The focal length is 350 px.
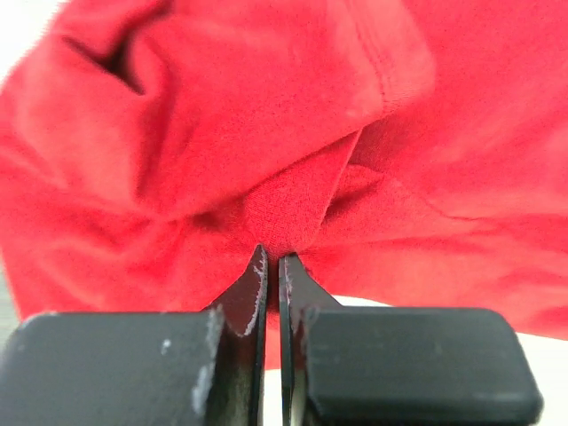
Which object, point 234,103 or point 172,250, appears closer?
point 234,103

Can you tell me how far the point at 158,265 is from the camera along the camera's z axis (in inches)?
6.41

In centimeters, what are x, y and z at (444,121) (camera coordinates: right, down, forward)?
(6.4, -3.8, 13.9)

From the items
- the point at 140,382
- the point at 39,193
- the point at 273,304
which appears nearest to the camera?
the point at 140,382

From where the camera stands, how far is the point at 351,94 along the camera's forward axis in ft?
0.408

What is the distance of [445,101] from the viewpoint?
0.136 metres

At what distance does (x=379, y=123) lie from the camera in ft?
0.467

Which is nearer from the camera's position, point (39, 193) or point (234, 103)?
point (234, 103)

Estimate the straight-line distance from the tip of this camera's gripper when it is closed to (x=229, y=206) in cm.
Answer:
3.0

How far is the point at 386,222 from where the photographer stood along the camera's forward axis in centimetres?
15.3

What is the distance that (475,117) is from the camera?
138 mm

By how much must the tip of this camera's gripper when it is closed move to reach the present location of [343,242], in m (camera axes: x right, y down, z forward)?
(0.031, -0.005, 0.014)

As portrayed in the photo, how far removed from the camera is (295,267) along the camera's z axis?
11.8cm

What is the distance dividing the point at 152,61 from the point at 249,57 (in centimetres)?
3.8

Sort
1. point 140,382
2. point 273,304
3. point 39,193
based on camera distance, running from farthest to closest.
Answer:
point 39,193 > point 273,304 > point 140,382

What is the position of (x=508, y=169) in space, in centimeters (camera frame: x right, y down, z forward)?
(9.5, -1.9, 14.6)

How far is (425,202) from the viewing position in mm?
153

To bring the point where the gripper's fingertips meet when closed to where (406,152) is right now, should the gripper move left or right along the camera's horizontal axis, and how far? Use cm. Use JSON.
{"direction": "right", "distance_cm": 5.4}

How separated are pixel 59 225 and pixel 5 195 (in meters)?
0.026

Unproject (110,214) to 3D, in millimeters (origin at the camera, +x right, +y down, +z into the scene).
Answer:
(-82, 0, 162)

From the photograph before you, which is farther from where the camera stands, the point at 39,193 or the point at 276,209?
the point at 39,193

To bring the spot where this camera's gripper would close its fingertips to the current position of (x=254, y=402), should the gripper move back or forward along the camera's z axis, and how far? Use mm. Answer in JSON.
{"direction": "back", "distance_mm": 81}

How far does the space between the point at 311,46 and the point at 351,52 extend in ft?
0.048

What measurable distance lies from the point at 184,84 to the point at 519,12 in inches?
5.01

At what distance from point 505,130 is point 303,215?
3.48 inches

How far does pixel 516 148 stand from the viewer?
14.2 centimetres

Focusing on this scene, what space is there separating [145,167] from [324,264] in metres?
0.094
